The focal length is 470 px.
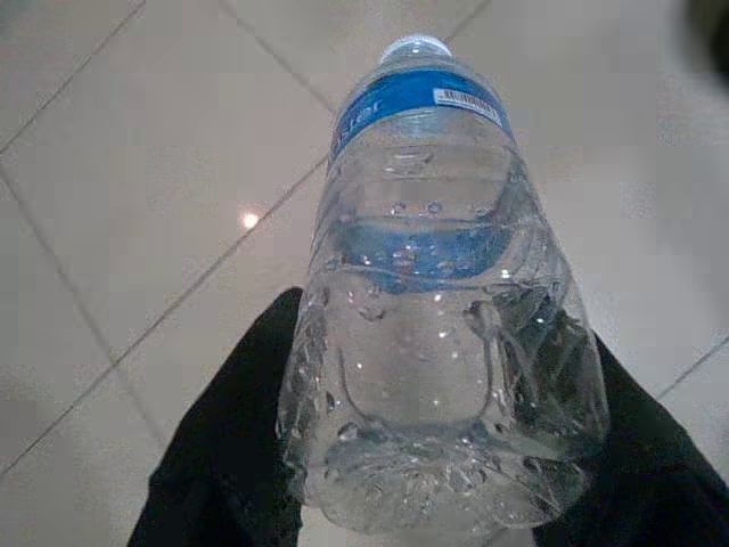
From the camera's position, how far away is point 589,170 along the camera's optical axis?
62.8 cm

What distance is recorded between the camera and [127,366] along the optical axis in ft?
2.520

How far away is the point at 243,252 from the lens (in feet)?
2.453

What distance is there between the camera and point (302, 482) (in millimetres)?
73

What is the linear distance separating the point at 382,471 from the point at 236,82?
868 mm

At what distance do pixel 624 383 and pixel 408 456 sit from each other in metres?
0.035

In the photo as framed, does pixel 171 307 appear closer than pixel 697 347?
No

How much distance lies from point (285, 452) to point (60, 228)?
3.204 feet

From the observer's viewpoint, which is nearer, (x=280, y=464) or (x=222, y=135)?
(x=280, y=464)

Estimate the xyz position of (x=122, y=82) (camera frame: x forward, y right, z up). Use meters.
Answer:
(0.885, -0.472, 0.363)

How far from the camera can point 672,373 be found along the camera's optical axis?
0.561 metres

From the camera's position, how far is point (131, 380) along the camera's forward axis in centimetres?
76.1

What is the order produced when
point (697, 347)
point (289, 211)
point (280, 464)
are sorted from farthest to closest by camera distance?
point (289, 211) → point (697, 347) → point (280, 464)

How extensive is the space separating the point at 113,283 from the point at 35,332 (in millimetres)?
184

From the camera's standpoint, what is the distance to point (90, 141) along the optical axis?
87.7 cm

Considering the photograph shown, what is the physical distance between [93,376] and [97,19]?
2.336 ft

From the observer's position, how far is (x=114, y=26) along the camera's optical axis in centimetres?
92.0

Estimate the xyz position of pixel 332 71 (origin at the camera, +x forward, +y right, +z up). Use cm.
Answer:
(78.0, -6.0, 33.8)

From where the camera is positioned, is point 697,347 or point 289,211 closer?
point 697,347

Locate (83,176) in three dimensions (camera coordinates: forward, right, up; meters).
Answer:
(0.868, -0.535, 0.180)

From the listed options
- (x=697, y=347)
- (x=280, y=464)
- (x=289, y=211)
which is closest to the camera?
(x=280, y=464)

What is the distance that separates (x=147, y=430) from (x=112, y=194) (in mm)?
426

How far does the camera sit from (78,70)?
92.2 cm
